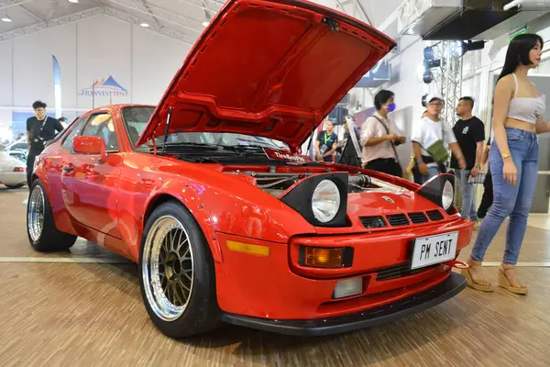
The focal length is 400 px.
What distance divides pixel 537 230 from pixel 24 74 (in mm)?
20889

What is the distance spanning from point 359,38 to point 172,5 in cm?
1531

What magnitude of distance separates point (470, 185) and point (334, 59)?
292cm

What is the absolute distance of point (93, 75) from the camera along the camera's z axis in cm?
1873

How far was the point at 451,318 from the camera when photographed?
2.06 m

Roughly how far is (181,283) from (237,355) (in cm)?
38

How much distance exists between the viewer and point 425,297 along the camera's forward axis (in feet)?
5.53

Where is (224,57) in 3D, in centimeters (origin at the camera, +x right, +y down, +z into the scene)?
(-26, -64, 204)

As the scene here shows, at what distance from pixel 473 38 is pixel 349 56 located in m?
4.89

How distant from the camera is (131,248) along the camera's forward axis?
2.10 meters

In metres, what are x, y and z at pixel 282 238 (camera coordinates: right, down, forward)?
(0.03, 0.19, 1.37)

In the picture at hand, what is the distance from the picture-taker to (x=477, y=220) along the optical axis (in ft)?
17.1

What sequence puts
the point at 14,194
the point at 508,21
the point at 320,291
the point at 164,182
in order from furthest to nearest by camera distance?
the point at 14,194 → the point at 508,21 → the point at 164,182 → the point at 320,291

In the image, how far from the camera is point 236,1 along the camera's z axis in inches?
69.1

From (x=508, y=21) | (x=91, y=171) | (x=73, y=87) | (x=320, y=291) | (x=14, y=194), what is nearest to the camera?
(x=320, y=291)

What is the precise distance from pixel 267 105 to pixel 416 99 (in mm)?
8384

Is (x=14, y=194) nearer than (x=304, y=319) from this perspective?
No

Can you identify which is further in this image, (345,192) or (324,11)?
(324,11)

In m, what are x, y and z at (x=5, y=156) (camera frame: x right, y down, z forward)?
(-6.16, -0.62, 9.20)

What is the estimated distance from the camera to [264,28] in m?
2.00

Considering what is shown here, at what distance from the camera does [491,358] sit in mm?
1656

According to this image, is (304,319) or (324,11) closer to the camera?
(304,319)

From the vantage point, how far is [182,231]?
1769mm
